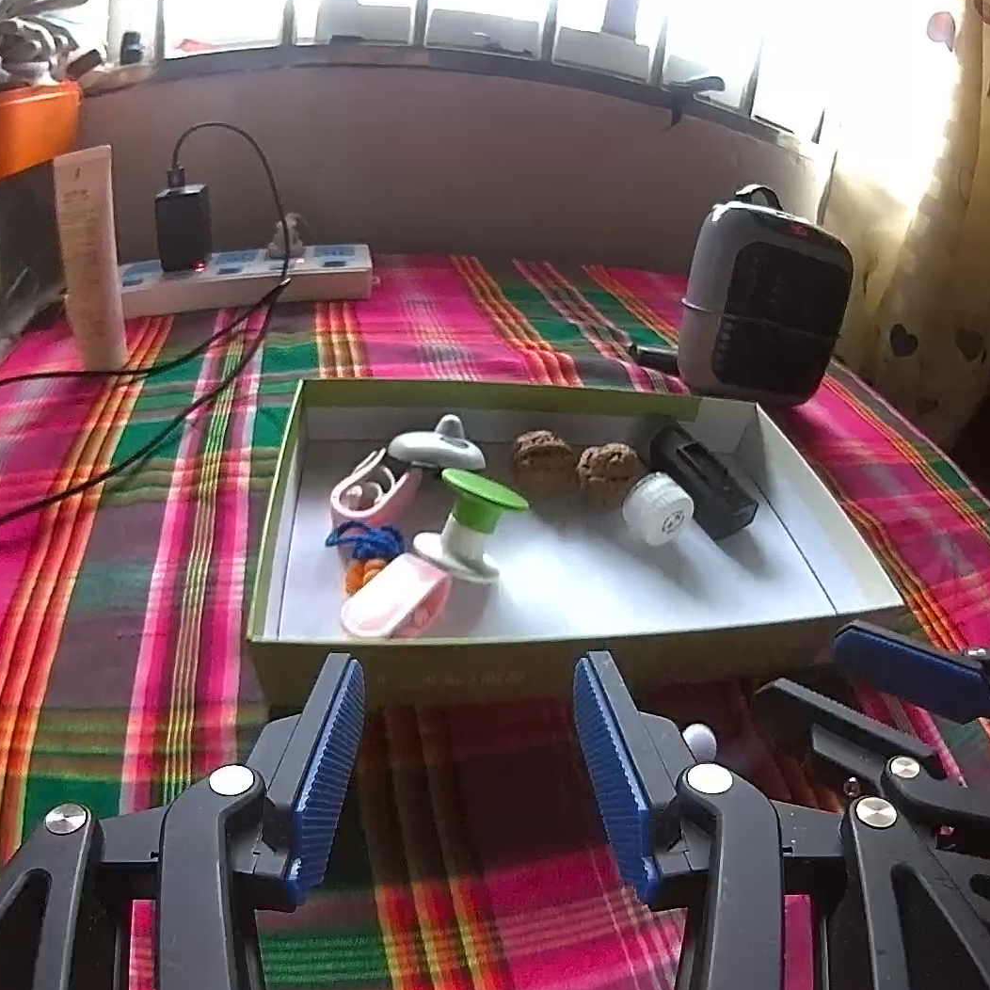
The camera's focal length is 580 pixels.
Across the image, toward the black charger, which way does the green-topped white spool need to go? Left or right? Right.
With respect to the shallow green-rimmed box lid, where is the power strip in depth from the camera: closer or farther? Farther.
Relative to the power strip, is the green-topped white spool closer to or farther from the camera? Closer.
Which way along the image's horizontal axis does the green-topped white spool need to go to meet the white cap located at (659, 509)? Reply with left or right. Right.
On the screen, to get to the shallow green-rimmed box lid, which vertical direction does the grey heater need to take? Down.
Which way, closer to the camera or farther from it, must the black charger be carried to arrive at the shallow green-rimmed box lid? Closer.
Tell me the move, in the camera's own directions (left/right, up/down, forward/back), that brings the cream tube located at (92, 257) to where the black charger located at (704, 481) is. Give it in mm. No need to be exact. Right 332 mm, down 138 mm, back 12 mm.
If the black charger were picked up and set down at the shallow green-rimmed box lid, which way would it have moved across the image: left or right? Left.
